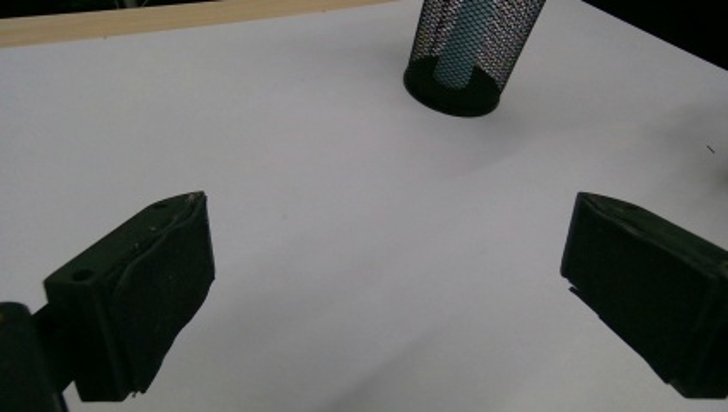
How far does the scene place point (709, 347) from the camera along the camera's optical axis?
0.063m

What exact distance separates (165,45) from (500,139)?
276mm

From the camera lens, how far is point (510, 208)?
0.236 meters

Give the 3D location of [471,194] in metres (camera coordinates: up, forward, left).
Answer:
(0.007, 0.238, -0.068)

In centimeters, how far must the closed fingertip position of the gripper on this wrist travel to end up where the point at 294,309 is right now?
8.5

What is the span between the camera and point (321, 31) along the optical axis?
355 millimetres

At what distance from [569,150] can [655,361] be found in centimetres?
25.0

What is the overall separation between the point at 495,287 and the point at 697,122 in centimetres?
31.3

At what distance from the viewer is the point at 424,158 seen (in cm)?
25.4

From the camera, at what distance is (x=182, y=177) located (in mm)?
211

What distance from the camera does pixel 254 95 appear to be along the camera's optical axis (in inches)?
10.74

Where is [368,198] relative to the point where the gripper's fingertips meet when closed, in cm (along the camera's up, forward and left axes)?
(0.7, 11.1, 0.7)

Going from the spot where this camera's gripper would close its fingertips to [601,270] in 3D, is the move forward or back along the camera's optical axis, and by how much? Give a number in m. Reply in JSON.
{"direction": "back", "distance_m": 0.029}

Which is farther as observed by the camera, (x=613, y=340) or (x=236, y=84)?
(x=236, y=84)

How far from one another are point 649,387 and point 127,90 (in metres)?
0.348

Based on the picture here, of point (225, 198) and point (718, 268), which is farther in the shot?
point (225, 198)

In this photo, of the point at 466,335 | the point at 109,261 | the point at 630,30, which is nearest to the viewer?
the point at 109,261

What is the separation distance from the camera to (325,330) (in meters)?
0.166

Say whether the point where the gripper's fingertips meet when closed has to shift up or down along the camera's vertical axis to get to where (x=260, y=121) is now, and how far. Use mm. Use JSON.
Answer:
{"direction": "up", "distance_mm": 60}

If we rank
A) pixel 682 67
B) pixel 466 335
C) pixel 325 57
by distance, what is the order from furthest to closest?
pixel 682 67
pixel 325 57
pixel 466 335

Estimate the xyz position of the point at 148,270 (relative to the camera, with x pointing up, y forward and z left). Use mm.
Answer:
(-12, 67, 39)

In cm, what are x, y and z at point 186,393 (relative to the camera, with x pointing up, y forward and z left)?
(-7.2, 14.1, 6.8)

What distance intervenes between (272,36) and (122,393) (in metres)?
0.331

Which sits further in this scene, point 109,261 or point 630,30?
point 630,30

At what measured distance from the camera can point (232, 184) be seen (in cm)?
21.3

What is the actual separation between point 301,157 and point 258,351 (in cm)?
12.3

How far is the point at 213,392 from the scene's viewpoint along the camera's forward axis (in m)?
0.143
